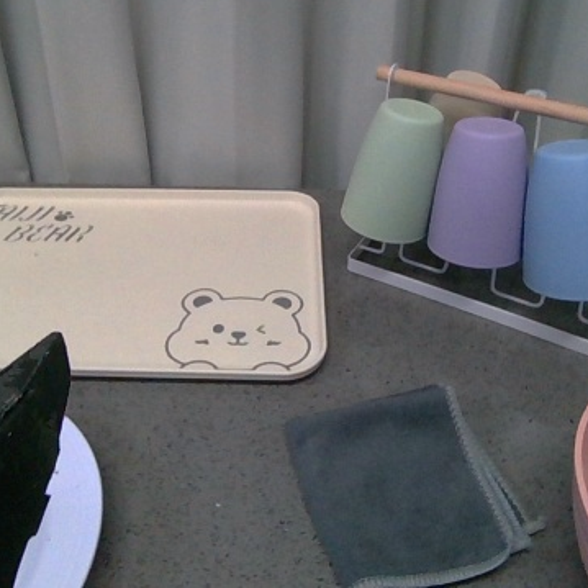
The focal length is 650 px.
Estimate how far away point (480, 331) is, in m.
0.538
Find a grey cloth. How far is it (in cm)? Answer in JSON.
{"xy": [411, 510], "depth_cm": 38.9}
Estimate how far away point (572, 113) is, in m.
0.505
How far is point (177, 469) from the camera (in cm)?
42.3
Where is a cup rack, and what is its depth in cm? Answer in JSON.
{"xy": [492, 294], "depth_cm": 56.3}
